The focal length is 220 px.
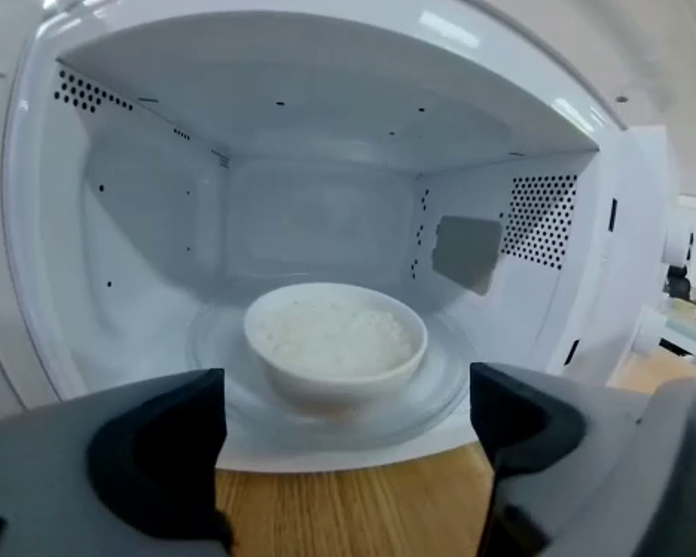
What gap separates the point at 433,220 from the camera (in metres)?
0.279

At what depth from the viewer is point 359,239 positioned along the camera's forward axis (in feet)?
1.084

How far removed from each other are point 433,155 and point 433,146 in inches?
1.19

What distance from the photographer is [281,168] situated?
275 millimetres

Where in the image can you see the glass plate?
(430,394)

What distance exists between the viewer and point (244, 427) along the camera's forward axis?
104 mm

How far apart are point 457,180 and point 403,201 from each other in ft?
0.330

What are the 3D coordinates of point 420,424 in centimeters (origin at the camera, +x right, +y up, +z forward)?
(4.2, -8.7, 11.8)

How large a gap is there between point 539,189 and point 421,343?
0.473ft

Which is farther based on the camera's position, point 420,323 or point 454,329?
point 454,329

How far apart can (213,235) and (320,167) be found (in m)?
0.170

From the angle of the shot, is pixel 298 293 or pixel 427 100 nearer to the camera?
pixel 427 100

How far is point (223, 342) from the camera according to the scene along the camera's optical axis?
6.23 inches

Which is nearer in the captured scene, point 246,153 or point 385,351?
point 385,351

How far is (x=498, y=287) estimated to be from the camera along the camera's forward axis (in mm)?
173

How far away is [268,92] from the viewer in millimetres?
98

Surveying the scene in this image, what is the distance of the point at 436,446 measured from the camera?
0.393 feet

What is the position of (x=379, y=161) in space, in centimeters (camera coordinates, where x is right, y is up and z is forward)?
(4.0, 14.8, 25.8)
